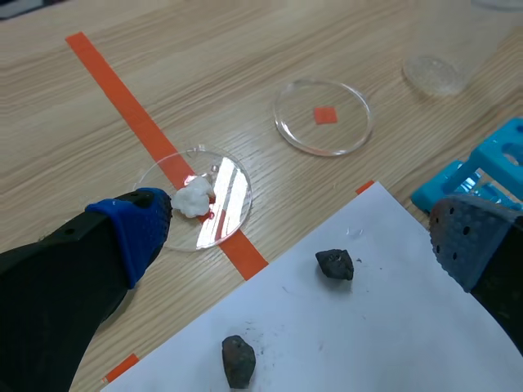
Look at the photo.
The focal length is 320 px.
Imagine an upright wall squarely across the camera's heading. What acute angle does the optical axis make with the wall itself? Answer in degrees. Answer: 30
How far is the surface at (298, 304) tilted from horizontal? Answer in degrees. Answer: 1
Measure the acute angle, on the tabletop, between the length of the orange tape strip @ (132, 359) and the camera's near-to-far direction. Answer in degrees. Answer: 48
